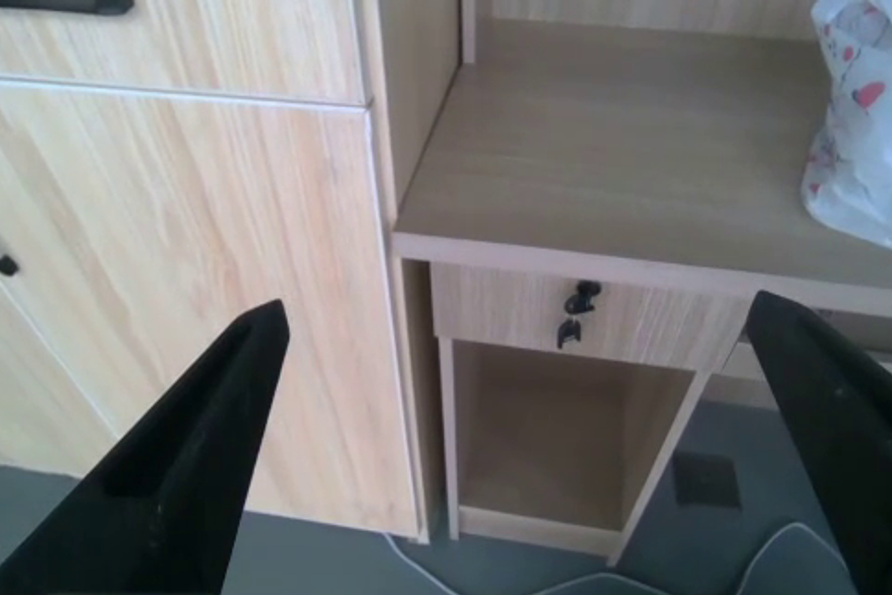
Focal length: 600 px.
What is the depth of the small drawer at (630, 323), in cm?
56.1
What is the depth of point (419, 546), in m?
1.04
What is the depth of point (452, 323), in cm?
60.0
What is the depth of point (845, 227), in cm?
50.6
